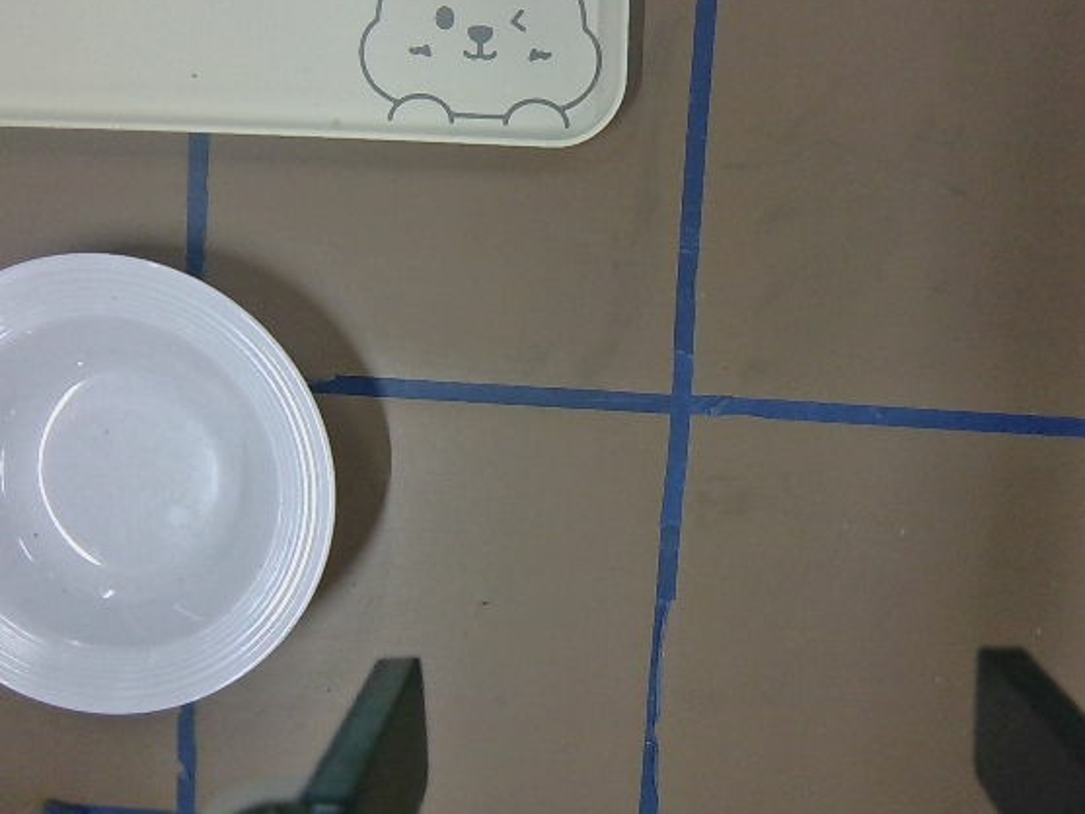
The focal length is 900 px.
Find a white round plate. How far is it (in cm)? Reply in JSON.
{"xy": [166, 464], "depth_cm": 45.0}
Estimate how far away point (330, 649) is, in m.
0.466
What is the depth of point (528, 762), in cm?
47.2
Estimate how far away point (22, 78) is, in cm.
43.4
